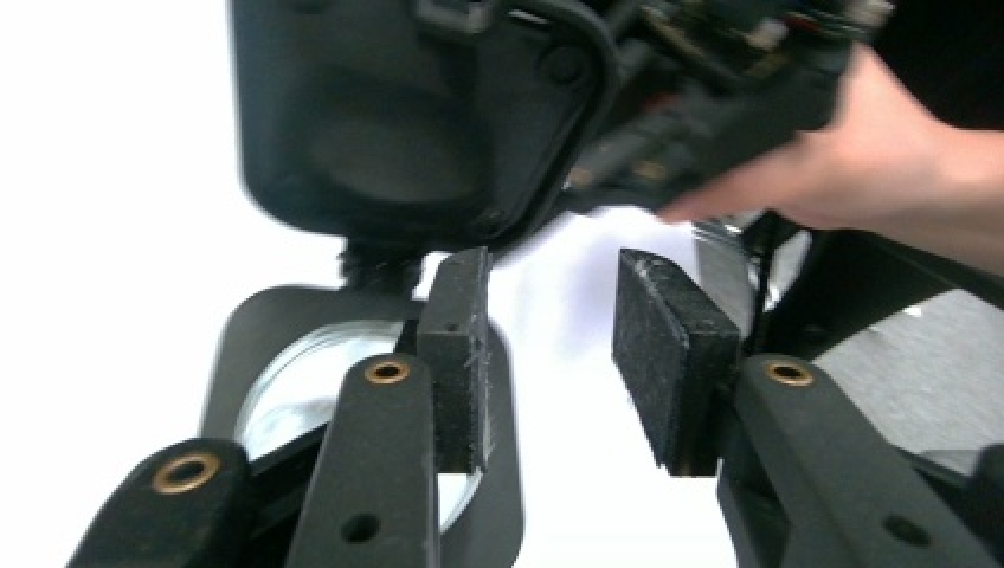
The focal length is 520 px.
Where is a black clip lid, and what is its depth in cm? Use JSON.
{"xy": [415, 126], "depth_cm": 10.7}
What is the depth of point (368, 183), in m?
0.117
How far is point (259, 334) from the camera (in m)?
0.123
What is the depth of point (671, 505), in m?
0.227
